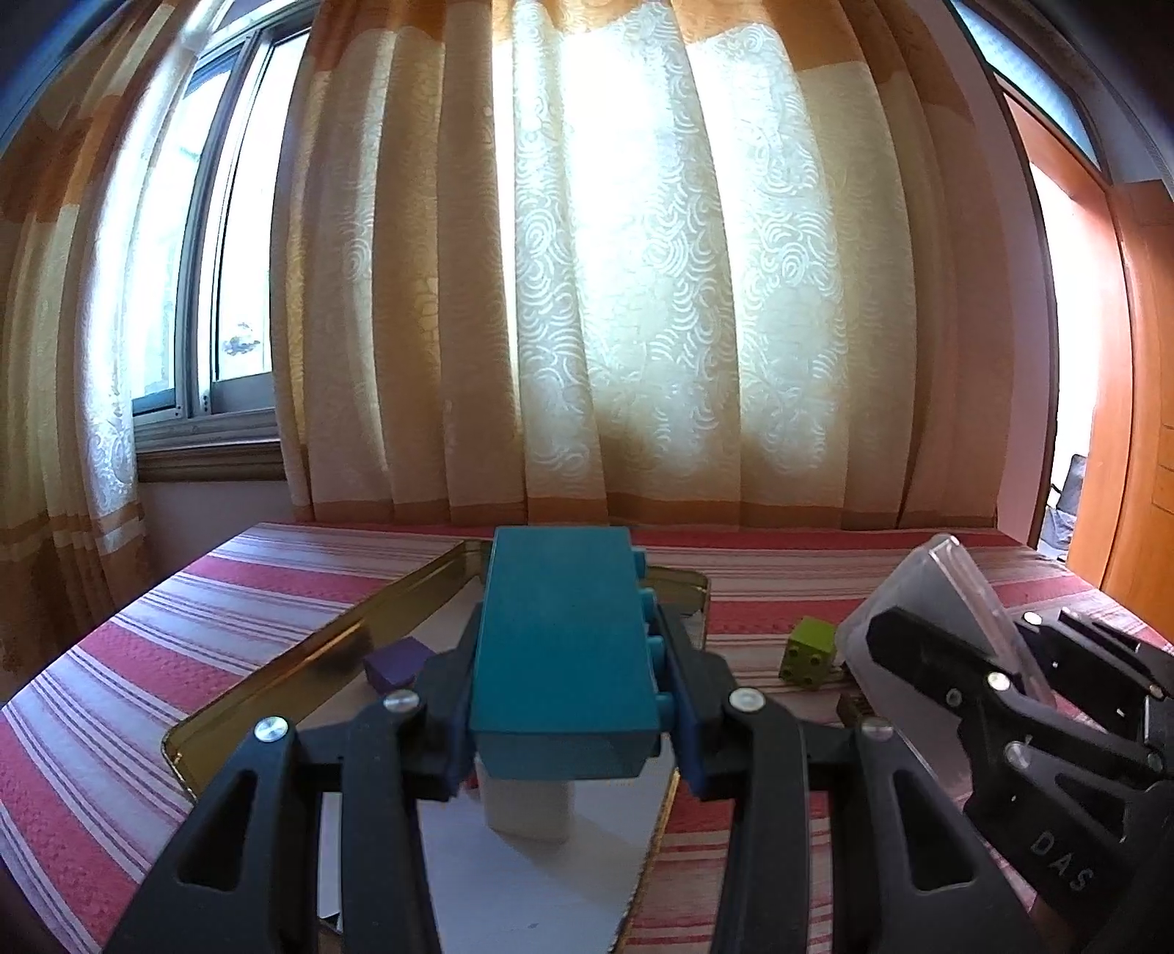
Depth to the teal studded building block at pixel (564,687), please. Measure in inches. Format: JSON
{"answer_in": 3.4}
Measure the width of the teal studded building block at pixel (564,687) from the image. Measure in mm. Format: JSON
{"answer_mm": 37}
